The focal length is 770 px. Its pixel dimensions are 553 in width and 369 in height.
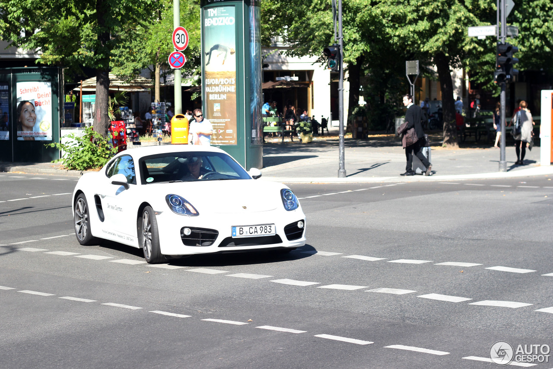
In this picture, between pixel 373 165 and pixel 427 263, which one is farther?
pixel 373 165

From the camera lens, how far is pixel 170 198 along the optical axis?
8.59 meters

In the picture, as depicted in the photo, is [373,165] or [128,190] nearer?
[128,190]

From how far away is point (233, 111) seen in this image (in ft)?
71.2

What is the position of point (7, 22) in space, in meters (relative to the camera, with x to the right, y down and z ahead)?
(-12.16, -7.30, 34.56)

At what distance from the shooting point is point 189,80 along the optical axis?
4509cm

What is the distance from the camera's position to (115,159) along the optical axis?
33.7ft

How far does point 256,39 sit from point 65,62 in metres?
22.3

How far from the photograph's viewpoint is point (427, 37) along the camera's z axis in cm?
2694

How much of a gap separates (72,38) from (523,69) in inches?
767

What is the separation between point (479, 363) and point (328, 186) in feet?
44.5

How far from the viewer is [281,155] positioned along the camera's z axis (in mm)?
27125

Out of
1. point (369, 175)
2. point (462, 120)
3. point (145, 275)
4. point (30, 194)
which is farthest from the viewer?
point (462, 120)

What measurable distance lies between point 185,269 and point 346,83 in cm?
4459

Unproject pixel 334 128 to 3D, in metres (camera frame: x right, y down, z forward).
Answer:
(3.93, -3.80, 51.75)

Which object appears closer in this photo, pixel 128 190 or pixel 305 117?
pixel 128 190

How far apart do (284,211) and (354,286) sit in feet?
5.22

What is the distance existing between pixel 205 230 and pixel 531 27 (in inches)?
868

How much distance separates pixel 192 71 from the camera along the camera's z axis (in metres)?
44.0

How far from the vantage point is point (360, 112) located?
37.0m

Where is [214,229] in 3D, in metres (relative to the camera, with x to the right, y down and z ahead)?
(-0.68, 0.49, 8.34)

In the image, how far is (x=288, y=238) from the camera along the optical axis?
8789mm

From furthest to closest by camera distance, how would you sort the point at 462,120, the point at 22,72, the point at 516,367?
the point at 462,120 > the point at 22,72 > the point at 516,367
